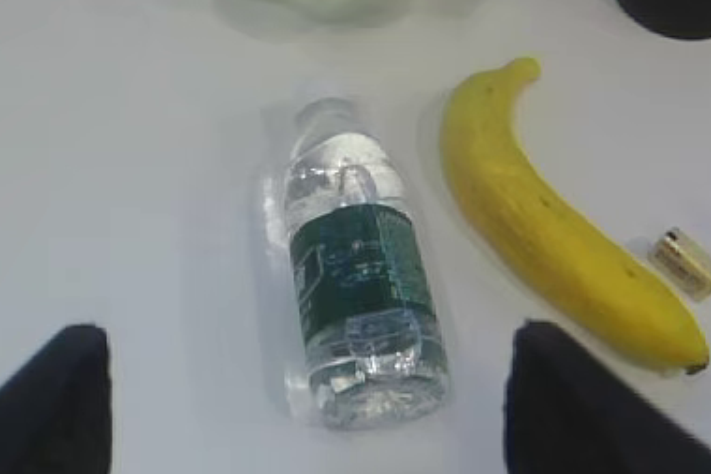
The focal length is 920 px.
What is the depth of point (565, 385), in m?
0.100
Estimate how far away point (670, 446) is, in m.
0.088
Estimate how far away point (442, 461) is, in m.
0.403
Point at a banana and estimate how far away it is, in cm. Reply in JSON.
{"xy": [586, 276], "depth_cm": 42.1}
